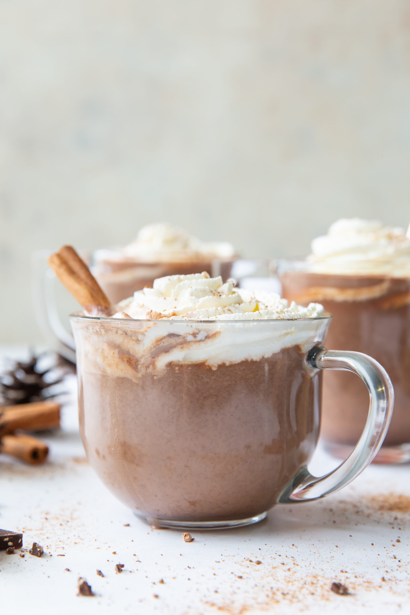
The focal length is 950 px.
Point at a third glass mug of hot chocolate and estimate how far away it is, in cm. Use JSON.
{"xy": [213, 401], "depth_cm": 35.7}
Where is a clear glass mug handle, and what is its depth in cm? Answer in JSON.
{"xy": [370, 431], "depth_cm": 36.4}
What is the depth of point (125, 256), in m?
0.553
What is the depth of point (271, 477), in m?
0.370
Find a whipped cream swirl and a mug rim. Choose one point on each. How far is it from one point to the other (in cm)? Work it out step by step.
Whipped cream swirl: at (209, 301), depth ≈ 37.1 cm
Mug rim: at (181, 321), depth ≈ 35.1 cm
Difference in the image plane ≈ 1.3 cm
Depth difference = 37.1 − 35.1 = 2.0 cm
Distance = √(difference in the image plane² + depth difference²) = √(1.3² + 2.0²) = 2.4 cm
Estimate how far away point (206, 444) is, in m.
0.359
